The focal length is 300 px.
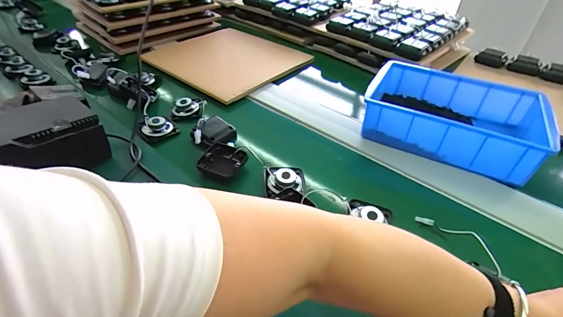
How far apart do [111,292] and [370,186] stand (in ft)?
1.787

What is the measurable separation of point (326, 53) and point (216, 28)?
438 millimetres

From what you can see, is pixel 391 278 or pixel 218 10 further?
pixel 218 10

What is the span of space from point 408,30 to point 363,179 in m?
0.455

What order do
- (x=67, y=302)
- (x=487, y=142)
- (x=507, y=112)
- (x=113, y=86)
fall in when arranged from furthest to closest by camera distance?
(x=113, y=86), (x=507, y=112), (x=487, y=142), (x=67, y=302)

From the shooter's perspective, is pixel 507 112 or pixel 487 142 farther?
pixel 507 112

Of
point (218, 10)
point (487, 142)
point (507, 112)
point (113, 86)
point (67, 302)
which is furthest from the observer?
point (218, 10)

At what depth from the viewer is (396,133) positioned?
54.5cm

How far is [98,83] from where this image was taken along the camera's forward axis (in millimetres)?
772

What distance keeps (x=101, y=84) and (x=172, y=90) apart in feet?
0.578

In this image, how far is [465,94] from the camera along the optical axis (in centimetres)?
62.4

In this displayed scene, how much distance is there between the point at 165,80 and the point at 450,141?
684 millimetres

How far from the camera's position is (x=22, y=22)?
115.5 centimetres

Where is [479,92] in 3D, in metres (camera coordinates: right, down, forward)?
(0.399, -0.133, 0.610)

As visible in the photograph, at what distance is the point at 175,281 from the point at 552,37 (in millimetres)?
2380

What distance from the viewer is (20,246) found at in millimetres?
114

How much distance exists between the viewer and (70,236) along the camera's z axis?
125 millimetres

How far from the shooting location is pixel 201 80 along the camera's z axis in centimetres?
110.2

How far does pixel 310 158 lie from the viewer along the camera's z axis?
61.9 cm

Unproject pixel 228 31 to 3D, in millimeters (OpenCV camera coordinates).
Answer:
(-183, -444, 1056)

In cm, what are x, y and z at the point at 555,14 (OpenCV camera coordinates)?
(149.1, -78.2, 164.5)

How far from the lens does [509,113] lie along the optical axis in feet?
1.977
